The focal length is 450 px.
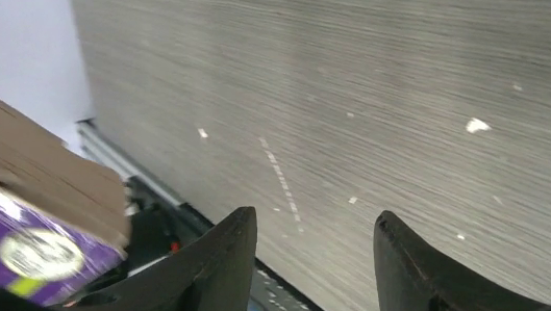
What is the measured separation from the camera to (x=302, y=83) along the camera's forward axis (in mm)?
297

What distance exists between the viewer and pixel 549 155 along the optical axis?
0.595ft

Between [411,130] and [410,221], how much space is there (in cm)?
5.6

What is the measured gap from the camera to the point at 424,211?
246 mm

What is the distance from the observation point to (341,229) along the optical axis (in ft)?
1.015

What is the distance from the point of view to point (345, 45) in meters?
0.258

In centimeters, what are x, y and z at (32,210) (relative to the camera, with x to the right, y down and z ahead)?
(-7.2, 1.7, 14.2)

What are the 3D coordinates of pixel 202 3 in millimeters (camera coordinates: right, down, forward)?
(-56, -120, 366)

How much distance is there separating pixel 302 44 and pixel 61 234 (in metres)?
0.187

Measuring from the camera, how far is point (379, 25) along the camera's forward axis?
233mm

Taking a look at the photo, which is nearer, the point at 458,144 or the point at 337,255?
the point at 458,144

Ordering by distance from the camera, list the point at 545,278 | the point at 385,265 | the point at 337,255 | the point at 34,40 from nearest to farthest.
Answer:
the point at 385,265 < the point at 545,278 < the point at 337,255 < the point at 34,40

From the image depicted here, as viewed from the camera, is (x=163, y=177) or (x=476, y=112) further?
(x=163, y=177)

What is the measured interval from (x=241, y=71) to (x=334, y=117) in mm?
102

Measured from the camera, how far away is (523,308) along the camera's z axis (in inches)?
2.50

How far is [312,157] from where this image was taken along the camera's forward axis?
31.1cm

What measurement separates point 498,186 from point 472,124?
1.28 inches

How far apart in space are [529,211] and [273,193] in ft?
0.675

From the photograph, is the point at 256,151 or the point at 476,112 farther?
the point at 256,151

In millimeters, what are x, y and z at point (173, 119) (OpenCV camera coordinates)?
(-103, -37, 476)

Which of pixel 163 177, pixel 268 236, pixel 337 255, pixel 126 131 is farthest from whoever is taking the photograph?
pixel 126 131

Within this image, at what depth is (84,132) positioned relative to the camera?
0.759 m

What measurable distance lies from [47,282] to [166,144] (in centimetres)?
35.7
